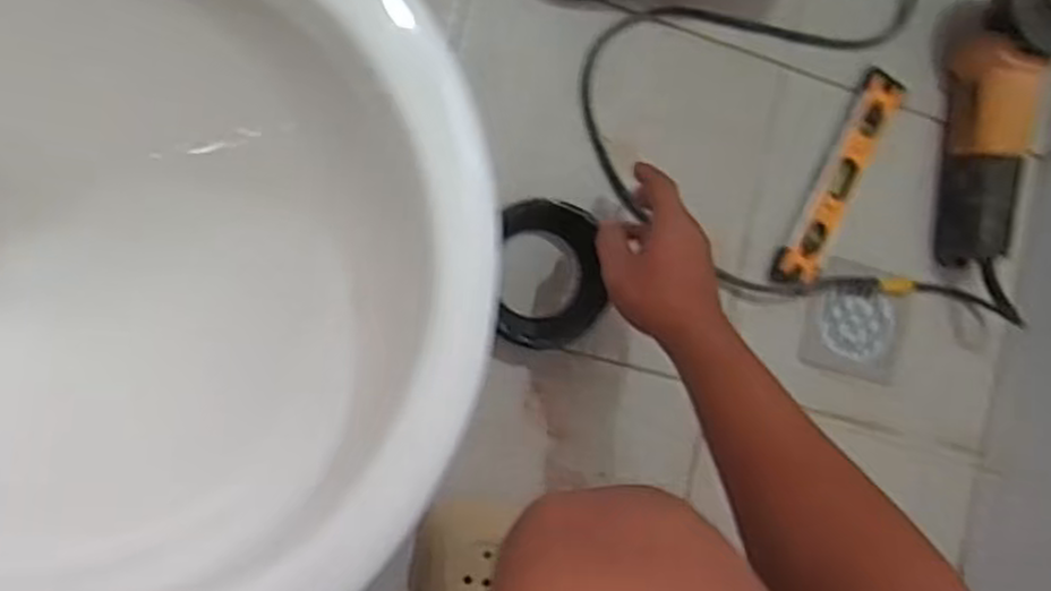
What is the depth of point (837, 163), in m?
0.781
